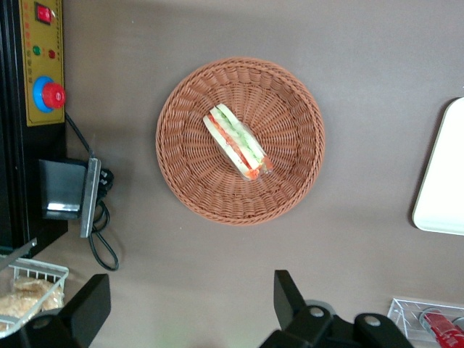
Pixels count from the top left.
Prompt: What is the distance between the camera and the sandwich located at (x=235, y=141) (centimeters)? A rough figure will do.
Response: The sandwich located at (x=235, y=141) sits about 44 centimeters away.

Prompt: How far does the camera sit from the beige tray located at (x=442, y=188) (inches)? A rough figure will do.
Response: It's roughly 22 inches from the lens.

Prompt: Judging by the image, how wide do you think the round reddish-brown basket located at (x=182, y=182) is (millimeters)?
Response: 293 millimeters

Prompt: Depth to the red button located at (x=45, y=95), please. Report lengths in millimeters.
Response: About 447 millimeters.

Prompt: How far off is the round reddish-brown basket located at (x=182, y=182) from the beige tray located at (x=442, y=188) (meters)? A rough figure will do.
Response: Just about 0.51 meters.

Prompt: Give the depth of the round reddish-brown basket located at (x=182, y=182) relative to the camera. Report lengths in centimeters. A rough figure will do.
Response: 53 centimeters or so.

